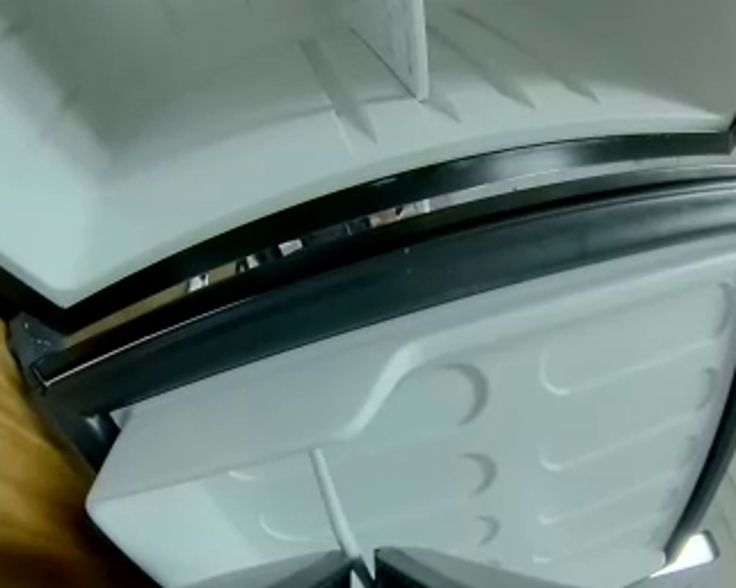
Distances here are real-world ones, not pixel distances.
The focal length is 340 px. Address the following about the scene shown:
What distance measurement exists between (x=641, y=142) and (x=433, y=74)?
120 mm

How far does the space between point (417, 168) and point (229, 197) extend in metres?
0.087

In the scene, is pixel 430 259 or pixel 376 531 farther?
pixel 376 531

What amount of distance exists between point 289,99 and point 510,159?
0.126 meters

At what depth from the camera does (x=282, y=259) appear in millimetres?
143

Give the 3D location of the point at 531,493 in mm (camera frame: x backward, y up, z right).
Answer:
(-191, -127, 111)

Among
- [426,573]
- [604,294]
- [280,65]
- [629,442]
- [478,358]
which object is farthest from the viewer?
[280,65]

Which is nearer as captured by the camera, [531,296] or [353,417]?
[353,417]

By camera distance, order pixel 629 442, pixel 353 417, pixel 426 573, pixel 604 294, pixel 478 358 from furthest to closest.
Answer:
pixel 629 442 → pixel 478 358 → pixel 604 294 → pixel 353 417 → pixel 426 573

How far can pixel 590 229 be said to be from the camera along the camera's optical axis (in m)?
0.134

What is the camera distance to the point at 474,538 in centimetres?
20.0

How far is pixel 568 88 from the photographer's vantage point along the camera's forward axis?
0.554ft

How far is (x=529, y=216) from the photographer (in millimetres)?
136

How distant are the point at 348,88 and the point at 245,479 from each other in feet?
0.751

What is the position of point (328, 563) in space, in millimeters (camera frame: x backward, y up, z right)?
(-80, -77, -11)

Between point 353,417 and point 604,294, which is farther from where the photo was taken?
point 604,294

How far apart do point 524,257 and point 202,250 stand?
144mm

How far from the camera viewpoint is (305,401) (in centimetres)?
11.4

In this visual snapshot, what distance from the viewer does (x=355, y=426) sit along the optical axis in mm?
99

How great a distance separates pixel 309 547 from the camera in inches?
7.43

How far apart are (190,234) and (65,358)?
0.304 feet

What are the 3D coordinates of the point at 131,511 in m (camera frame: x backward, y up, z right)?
(-0.104, -0.084, -0.098)

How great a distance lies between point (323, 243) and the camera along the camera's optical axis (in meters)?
0.143
